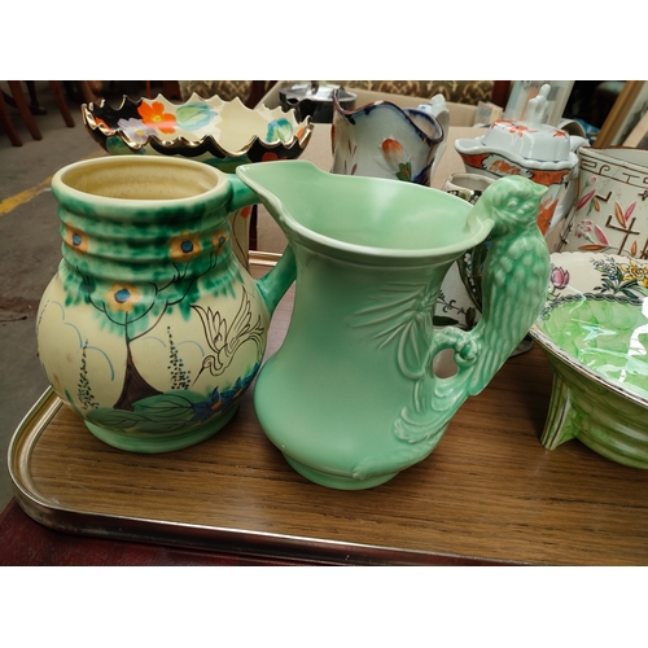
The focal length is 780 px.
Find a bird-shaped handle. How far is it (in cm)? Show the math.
Position in the image: (498, 309)
Edge pixels: (428, 451), (542, 187)
Size in the image = √((542 - 428)² + (451 - 187)²) = 288 px
Actual size ≈ 20.7 cm
Distance from the camera = focal length × actual size / size in the image = 780 × 20.7 / 288 = 56.1 cm
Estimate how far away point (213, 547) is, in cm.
57.9
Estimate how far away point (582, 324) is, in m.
0.756
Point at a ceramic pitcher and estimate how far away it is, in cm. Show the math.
Position in the image: (386, 315)
Edge pixels: (311, 478), (441, 193)
Size in the image = √((441 - 311)² + (478 - 193)²) = 313 px
Actual size ≈ 22.5 cm
Distance from the camera = focal length × actual size / size in the image = 780 × 22.5 / 313 = 56.1 cm
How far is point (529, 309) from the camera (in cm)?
56.0
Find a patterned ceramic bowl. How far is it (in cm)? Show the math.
Position in the image: (198, 131)
Edge pixels: (84, 123), (310, 136)
Size in the image = √((310 - 84)² + (136 - 123)²) = 226 px
Actual size ≈ 22.4 cm
Distance from the camera = focal length × actual size / size in the image = 780 × 22.4 / 226 = 77.3 cm
